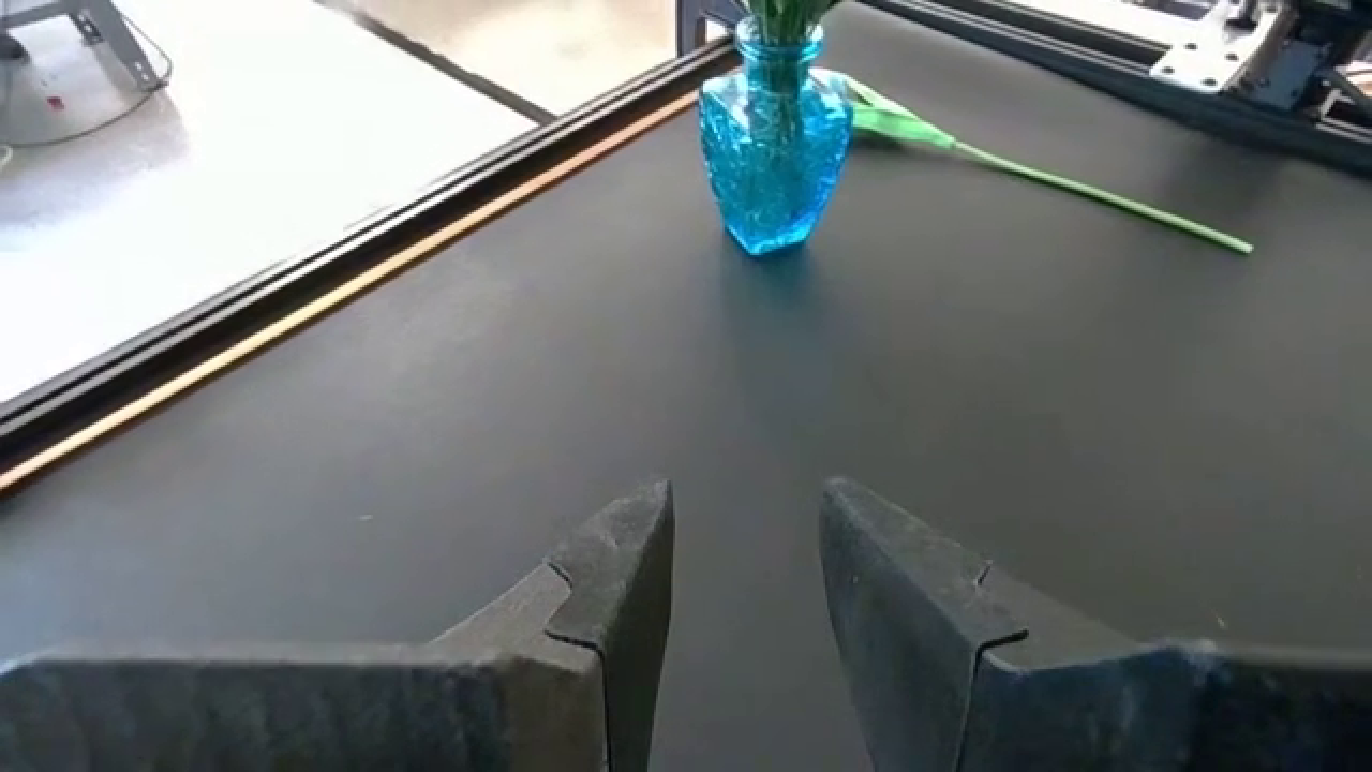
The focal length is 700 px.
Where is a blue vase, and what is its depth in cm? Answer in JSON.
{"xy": [774, 114], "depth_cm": 37.0}
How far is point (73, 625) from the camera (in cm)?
29.6
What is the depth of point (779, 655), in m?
0.280
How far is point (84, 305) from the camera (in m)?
1.728
